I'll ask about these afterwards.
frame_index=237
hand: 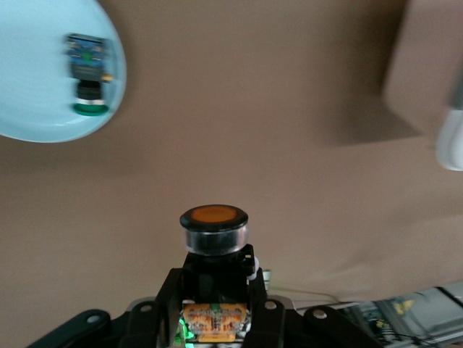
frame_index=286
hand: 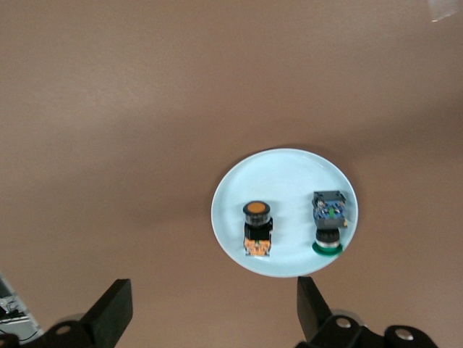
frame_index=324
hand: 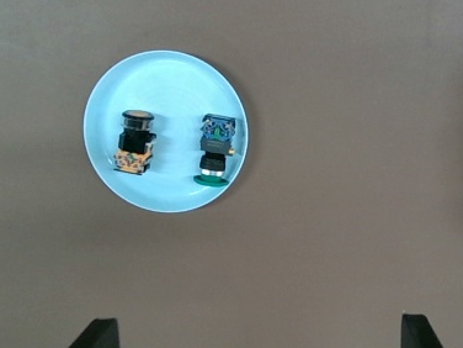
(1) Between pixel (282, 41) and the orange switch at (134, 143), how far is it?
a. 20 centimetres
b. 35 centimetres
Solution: a
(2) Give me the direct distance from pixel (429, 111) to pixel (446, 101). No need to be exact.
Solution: 2 centimetres
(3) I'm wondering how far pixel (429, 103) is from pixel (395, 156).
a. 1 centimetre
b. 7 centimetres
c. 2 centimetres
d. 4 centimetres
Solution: b
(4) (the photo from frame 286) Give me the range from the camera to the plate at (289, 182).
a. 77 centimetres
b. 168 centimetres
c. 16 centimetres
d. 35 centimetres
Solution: d
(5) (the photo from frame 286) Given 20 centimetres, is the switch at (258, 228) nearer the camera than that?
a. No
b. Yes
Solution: a
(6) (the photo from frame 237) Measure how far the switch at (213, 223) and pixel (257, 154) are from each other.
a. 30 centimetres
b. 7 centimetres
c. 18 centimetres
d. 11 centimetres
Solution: a
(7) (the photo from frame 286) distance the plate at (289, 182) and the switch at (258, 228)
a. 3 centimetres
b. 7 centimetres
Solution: b
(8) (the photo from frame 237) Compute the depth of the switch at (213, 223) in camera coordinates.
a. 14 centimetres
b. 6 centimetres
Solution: a
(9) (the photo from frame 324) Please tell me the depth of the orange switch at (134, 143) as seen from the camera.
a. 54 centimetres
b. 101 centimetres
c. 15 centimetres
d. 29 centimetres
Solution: a
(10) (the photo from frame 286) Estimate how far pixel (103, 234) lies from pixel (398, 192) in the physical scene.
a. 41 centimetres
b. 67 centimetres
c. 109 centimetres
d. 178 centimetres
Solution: a
